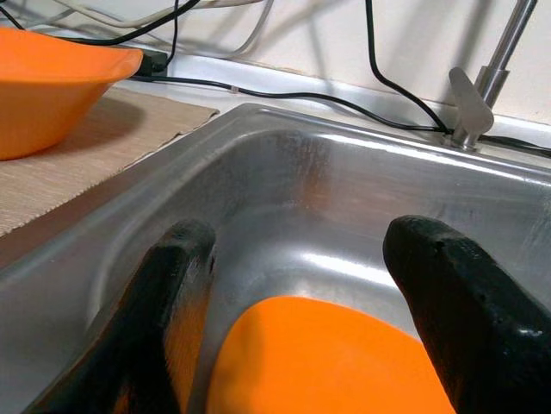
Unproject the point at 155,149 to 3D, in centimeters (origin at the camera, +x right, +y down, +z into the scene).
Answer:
(-9.0, -4.0, 26.6)

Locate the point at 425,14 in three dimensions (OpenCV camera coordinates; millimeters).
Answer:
(182, -222, 410)

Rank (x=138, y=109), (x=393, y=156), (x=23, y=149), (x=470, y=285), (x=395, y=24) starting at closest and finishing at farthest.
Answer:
1. (x=470, y=285)
2. (x=23, y=149)
3. (x=138, y=109)
4. (x=393, y=156)
5. (x=395, y=24)

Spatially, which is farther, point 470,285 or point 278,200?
point 278,200

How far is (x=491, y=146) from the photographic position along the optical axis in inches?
16.56

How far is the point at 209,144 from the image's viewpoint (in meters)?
0.297

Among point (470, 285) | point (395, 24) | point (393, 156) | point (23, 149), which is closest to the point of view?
point (470, 285)

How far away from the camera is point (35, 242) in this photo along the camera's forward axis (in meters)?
0.150

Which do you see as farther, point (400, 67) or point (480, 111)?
point (400, 67)

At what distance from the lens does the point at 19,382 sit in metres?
0.100

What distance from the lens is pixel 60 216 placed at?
0.170 m

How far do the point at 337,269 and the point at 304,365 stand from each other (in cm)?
15.6

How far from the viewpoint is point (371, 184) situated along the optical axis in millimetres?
396

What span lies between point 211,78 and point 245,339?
1.131 ft

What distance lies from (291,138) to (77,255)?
0.265 m

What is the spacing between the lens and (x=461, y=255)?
0.073m

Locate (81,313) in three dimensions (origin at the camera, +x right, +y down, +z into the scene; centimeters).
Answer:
(-7.0, 4.1, 12.6)

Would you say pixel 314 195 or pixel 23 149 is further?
pixel 314 195

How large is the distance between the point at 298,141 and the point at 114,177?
0.696ft

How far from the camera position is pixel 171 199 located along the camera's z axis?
0.724ft

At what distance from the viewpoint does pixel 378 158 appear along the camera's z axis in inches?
15.17
